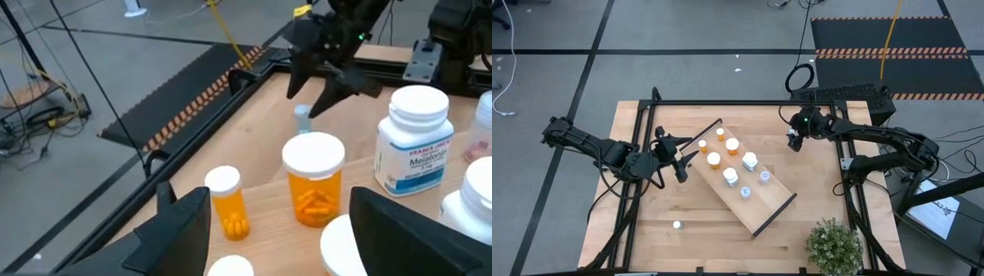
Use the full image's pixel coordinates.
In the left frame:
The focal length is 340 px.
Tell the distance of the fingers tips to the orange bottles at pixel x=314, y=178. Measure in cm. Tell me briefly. 13.4 cm.
